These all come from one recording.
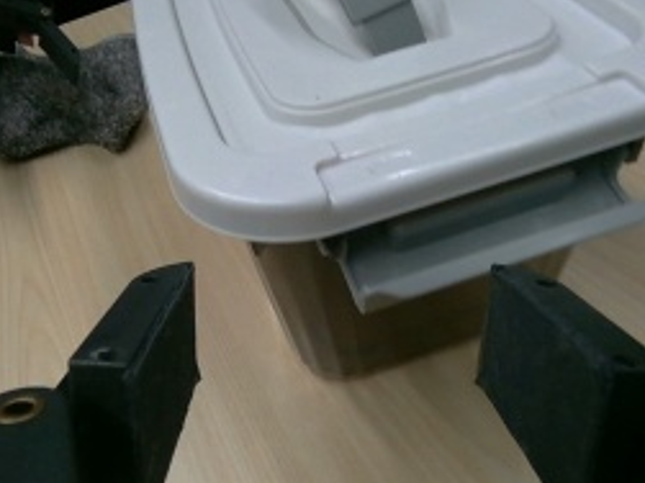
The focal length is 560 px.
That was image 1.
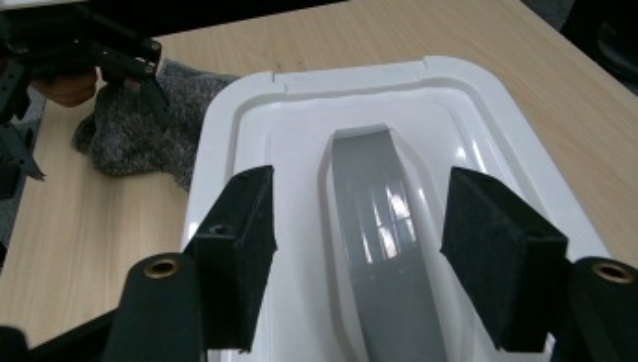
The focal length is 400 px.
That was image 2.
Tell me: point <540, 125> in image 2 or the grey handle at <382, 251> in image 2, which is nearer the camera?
Pretty sure it's the grey handle at <382, 251> in image 2.
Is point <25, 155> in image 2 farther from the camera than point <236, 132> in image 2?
yes
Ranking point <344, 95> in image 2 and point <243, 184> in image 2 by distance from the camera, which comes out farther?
Point <344, 95> in image 2 is the more distant one.
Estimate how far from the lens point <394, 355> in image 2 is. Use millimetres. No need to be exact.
Somewhere near 126 millimeters.
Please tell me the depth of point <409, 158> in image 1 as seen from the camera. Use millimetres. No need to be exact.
152 millimeters, roughly.
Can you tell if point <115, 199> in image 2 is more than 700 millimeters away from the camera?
no
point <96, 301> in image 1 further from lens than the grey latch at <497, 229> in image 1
yes
